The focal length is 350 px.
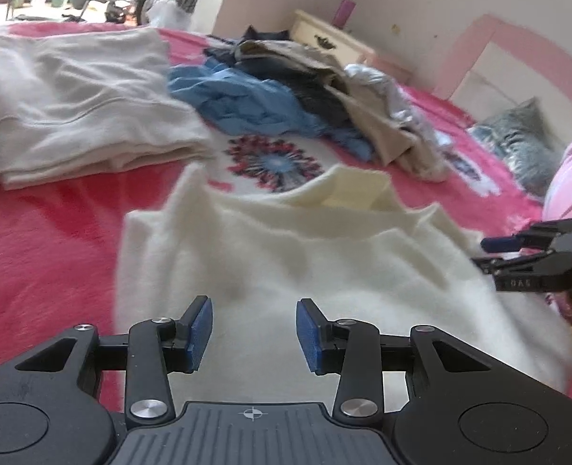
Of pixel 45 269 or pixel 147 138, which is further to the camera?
pixel 147 138

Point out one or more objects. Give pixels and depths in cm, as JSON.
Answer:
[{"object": "folded beige garment", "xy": [78, 99], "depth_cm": 30.1}, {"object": "fluffy cream sweater", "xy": [300, 252], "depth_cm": 27.8}]

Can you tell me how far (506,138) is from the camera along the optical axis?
1070 mm

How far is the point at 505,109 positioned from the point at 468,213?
98.7cm

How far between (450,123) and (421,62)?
655mm

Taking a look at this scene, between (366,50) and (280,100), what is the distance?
3.670 ft

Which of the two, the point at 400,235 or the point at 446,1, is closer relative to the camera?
the point at 400,235

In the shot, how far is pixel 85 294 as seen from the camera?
19.4cm

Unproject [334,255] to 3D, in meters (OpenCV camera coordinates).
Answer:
(0.040, 0.019, 0.297)

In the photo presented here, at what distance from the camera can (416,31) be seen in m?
1.54

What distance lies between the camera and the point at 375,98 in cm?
67.3

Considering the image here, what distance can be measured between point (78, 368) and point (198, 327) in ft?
0.15

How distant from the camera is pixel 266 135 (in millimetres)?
463

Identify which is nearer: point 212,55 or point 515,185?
point 212,55

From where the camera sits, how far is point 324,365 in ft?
0.33

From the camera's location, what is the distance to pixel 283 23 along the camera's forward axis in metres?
1.65

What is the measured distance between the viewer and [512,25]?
1.14 meters

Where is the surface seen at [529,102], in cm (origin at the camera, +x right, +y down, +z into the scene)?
(100.0, -50.7, 112.1)
